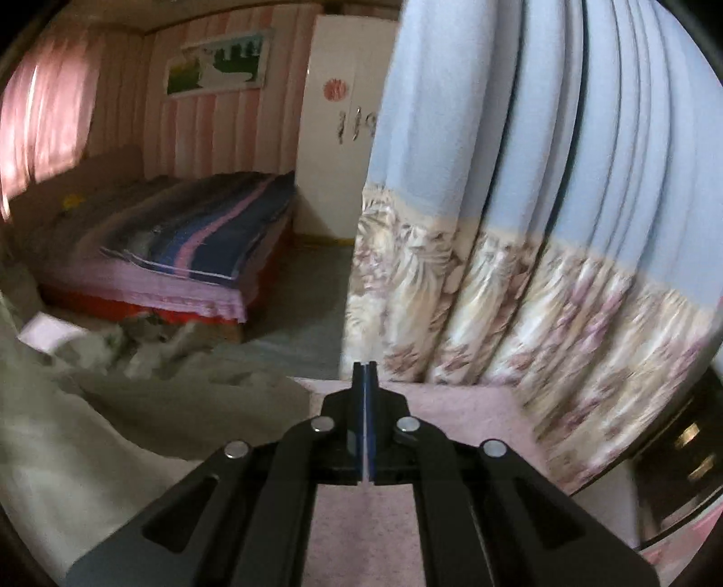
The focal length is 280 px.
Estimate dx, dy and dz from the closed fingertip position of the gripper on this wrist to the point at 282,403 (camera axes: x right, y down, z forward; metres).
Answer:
(-0.094, 0.085, 0.164)

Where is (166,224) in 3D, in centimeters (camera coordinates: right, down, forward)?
(-112.4, -41.3, 125.7)

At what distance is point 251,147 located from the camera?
98.30 inches

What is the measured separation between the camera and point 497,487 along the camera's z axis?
0.166ft

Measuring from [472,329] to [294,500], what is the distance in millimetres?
333

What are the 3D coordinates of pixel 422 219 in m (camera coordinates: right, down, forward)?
(0.058, -0.076, 0.262)

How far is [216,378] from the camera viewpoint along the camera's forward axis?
0.984 ft

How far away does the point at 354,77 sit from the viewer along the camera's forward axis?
68.34 inches

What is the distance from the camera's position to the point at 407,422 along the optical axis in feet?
0.259

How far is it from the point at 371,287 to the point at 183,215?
5.165 ft

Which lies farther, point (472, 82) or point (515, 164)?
point (515, 164)

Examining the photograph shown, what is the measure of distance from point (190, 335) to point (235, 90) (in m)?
3.042

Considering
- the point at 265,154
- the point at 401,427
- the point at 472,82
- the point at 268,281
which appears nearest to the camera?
the point at 401,427

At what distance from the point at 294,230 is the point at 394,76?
7.638 feet

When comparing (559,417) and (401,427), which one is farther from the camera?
(559,417)

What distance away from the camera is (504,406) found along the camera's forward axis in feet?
1.168

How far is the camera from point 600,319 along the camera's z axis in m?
0.318

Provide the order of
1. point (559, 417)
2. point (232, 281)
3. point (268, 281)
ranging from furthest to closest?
point (268, 281) → point (232, 281) → point (559, 417)

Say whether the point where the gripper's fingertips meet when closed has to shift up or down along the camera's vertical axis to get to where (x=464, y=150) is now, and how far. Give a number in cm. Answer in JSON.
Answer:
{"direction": "up", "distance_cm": 17.1}

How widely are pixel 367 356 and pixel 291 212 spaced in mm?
1826

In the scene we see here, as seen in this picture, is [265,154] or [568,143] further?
[265,154]

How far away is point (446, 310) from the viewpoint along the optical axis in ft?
1.147

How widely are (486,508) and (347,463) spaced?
0.040m

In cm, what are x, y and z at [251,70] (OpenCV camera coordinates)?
(-115.0, -234.1, 198.6)

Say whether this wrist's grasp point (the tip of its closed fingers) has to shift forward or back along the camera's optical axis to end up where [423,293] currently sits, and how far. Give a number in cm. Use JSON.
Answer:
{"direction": "forward", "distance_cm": 17.3}

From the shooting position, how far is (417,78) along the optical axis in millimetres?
223

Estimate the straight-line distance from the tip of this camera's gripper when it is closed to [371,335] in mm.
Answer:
288
